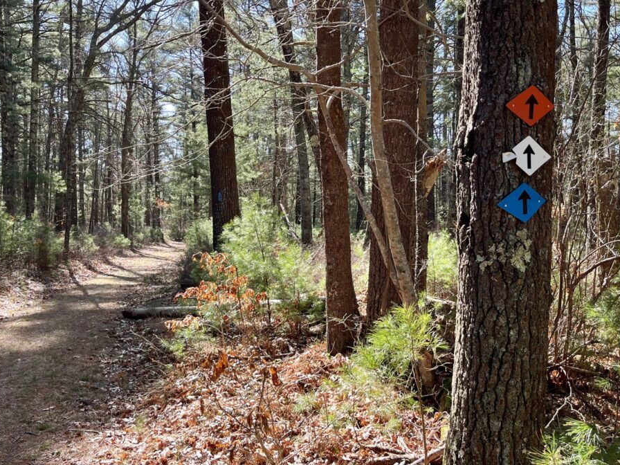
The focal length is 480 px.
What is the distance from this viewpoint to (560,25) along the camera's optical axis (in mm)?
7998

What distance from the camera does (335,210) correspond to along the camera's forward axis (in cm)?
548

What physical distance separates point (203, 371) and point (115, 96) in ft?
57.8

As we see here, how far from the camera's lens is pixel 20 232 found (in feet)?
40.3

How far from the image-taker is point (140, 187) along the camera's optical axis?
3637 centimetres

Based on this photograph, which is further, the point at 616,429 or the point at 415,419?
the point at 415,419

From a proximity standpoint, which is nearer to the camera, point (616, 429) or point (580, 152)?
point (616, 429)

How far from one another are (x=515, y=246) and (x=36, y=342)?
7436 millimetres

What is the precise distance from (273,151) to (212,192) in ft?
24.8

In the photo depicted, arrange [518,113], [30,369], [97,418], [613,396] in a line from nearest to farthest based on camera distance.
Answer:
[518,113]
[613,396]
[97,418]
[30,369]

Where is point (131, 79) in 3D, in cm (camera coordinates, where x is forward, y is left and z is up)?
(1637, 619, 532)

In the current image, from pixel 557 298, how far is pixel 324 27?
11.4ft

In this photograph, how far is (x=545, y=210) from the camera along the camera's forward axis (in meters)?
2.50

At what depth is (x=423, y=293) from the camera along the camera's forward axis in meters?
4.17

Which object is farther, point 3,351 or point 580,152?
point 3,351

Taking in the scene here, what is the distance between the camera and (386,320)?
3.68 metres

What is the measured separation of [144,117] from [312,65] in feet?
11.8

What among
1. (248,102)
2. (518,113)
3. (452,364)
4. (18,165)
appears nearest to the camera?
(518,113)

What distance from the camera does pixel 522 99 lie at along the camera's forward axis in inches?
93.7

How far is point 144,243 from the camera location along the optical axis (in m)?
25.4

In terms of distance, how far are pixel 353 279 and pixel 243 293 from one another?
2.55 metres

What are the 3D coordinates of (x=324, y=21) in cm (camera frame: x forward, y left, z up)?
(448, -13, 197)

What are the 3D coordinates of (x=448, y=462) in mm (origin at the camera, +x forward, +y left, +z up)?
(2695, -766, -1281)
